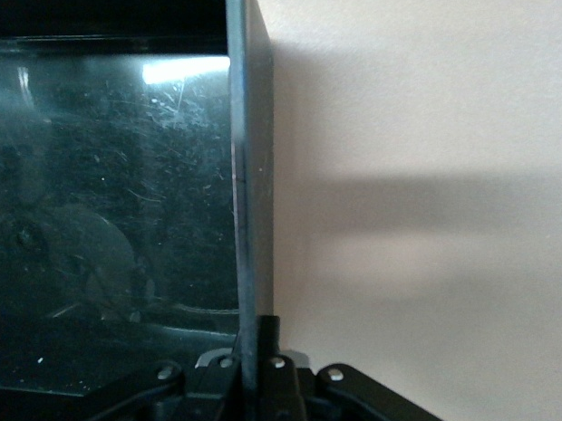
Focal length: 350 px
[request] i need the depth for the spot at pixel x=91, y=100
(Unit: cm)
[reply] Estimated at 18.9 cm.
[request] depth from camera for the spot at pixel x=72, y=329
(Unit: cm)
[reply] Its depth is about 22.2 cm.
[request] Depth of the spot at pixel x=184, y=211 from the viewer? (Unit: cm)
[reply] 19.8 cm from the camera.
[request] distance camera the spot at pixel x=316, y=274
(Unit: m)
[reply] It's roughly 0.197 m from the lens.
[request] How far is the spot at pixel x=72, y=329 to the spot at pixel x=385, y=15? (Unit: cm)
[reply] About 25.5 cm apart.
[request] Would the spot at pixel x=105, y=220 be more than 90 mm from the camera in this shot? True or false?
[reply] true
